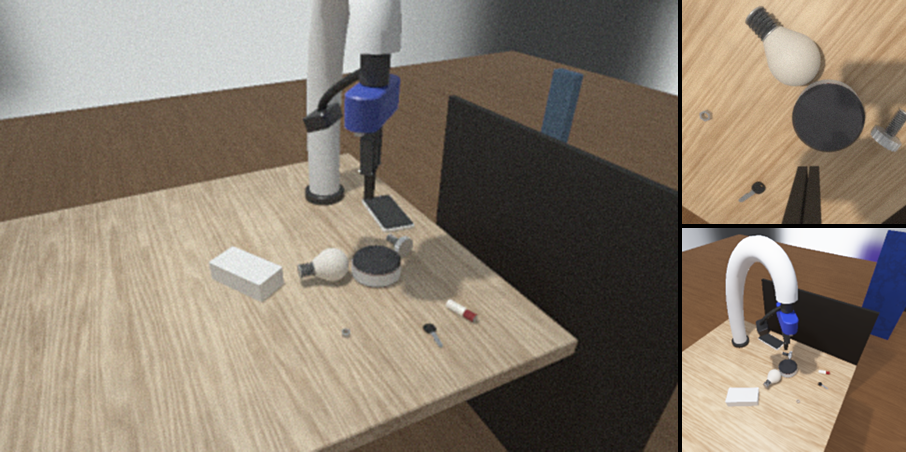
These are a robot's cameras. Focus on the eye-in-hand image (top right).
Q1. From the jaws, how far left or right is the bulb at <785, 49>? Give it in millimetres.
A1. left by 28

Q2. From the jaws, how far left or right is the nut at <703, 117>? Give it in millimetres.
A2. left by 148

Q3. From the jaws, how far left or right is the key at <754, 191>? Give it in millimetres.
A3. left by 95

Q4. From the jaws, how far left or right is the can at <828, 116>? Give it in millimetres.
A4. right by 14

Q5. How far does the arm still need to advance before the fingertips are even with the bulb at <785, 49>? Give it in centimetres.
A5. 10

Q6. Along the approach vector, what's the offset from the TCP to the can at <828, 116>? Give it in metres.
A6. 0.12

